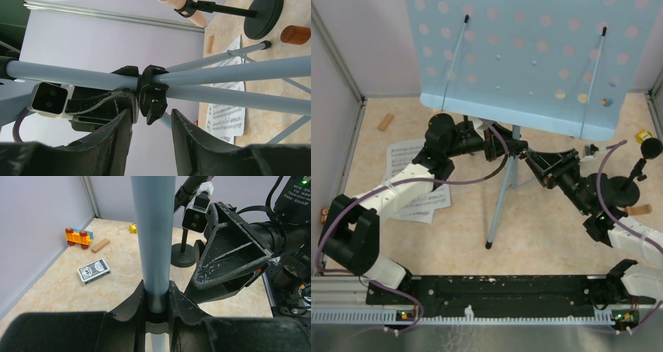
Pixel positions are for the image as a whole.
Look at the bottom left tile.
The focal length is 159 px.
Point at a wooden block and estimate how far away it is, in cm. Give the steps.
Position in the image: (100, 245)
Opposite edges: (92, 251), (108, 239)
Size in pixels = √((108 - 92)² + (251 - 239)²) = 20 px
True size ≈ 7.9 cm
Distance from the camera = focal length · true size / size in pixels = 159 · 7.9 / 20 = 62.8 cm
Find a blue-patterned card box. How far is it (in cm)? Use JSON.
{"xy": [94, 270], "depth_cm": 50.7}
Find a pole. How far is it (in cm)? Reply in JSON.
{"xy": [153, 231], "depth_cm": 7.7}
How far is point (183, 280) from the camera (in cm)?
50.0
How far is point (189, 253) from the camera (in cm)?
56.0
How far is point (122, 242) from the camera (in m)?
0.632
